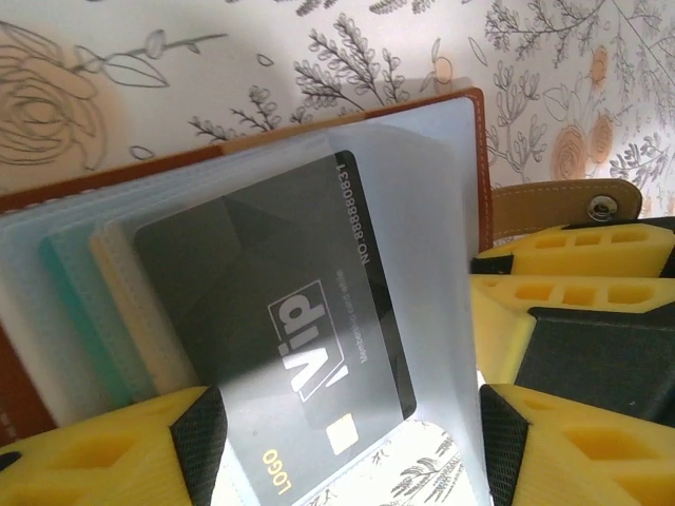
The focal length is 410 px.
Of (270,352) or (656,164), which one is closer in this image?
(270,352)

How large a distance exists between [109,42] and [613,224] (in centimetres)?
16.2

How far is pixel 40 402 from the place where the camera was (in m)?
0.076

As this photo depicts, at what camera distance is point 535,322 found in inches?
4.28

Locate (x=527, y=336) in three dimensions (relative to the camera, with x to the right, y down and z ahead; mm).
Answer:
(51, 23, 112)

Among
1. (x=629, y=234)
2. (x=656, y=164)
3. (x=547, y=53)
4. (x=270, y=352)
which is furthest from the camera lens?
(x=656, y=164)

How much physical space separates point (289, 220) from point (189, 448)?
0.052 metres

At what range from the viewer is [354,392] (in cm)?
11.6

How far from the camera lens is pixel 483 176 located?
154mm

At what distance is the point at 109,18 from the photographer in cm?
8.0

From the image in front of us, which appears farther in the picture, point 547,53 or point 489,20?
point 547,53

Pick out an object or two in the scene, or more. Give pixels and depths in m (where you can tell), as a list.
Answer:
- metal snap (603, 208): 0.156 m
- frosted sleeve (422, 200)
- tan card (117, 285): 0.078 m
- black card (264, 285): 0.096 m

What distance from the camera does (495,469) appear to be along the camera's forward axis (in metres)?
0.083

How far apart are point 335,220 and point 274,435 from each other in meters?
0.057

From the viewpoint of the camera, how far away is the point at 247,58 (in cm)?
9.8

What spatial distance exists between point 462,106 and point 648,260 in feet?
0.250

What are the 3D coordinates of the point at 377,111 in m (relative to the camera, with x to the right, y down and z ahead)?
(0.011, -0.043, 0.123)

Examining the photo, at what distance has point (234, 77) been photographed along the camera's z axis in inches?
3.80
